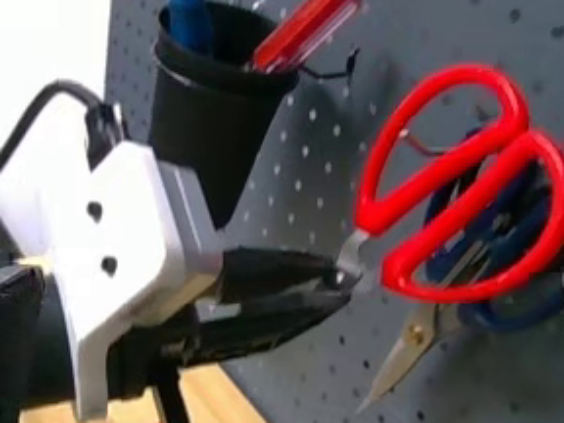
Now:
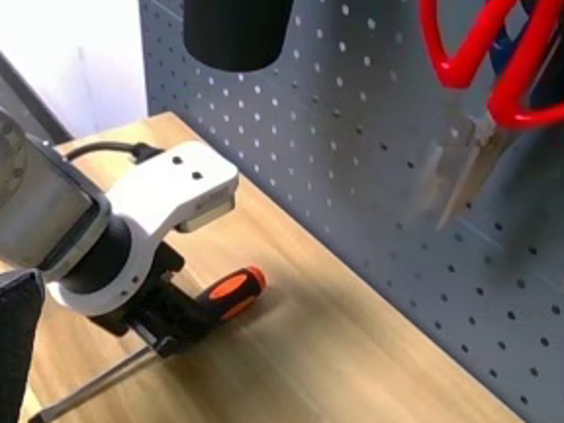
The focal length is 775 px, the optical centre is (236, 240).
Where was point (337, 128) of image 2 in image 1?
hidden
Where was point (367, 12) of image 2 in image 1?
[317, 192]
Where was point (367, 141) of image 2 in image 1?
hidden
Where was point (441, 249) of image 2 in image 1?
out of view
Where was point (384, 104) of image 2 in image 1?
hidden
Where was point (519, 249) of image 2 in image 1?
out of view
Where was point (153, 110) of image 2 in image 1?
hidden
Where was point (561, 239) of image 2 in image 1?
out of view
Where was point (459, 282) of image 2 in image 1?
out of view
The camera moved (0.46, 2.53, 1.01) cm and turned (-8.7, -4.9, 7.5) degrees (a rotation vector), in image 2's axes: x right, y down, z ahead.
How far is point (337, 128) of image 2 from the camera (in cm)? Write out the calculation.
In image 1: hidden, so can't triangulate
Depth ≈ 55.9 cm
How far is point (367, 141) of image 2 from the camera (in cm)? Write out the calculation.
In image 1: hidden, so can't triangulate
Depth ≈ 53.8 cm
